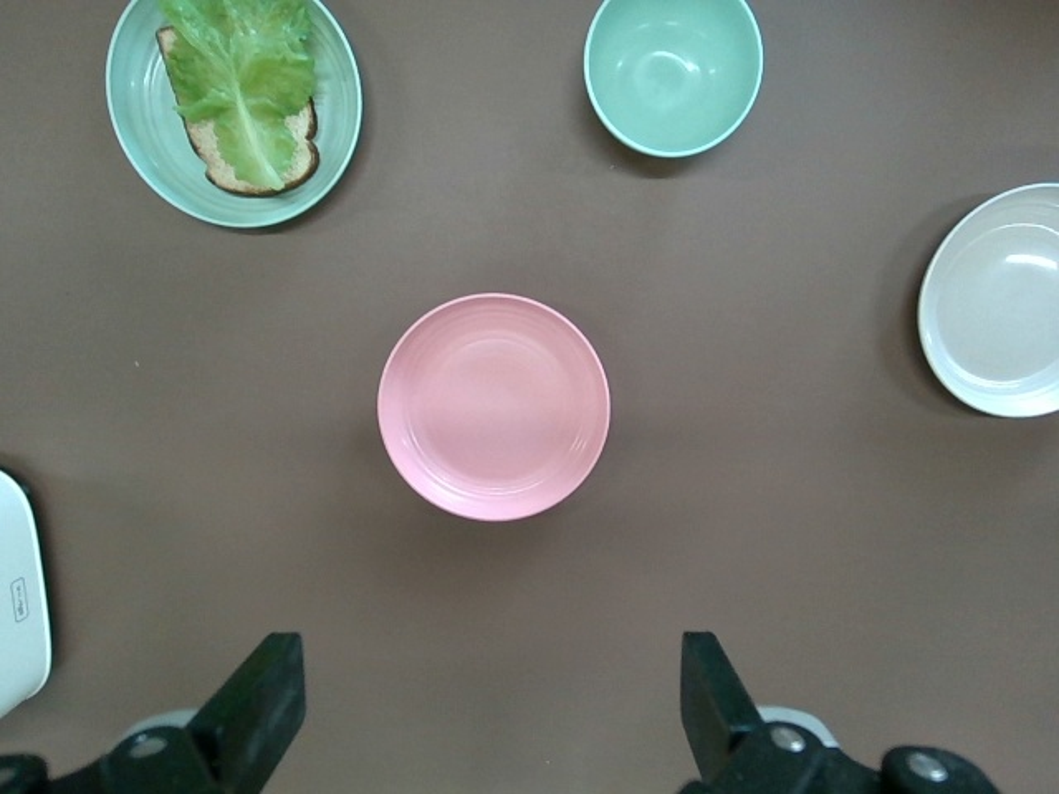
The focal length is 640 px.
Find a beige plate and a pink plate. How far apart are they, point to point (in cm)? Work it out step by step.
Beige plate: pixel (998, 301), depth ≈ 55.6 cm
Pink plate: pixel (495, 406), depth ≈ 57.1 cm
Gap across the image ≈ 45.0 cm
Depth gap = 57.1 - 55.6 = 1.5 cm
Distance = √(gap across the image² + depth gap²) = √(45.0² + 1.5²) = 45.0 cm
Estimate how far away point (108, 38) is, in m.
0.514
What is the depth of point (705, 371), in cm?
56.9
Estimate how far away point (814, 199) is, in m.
0.544
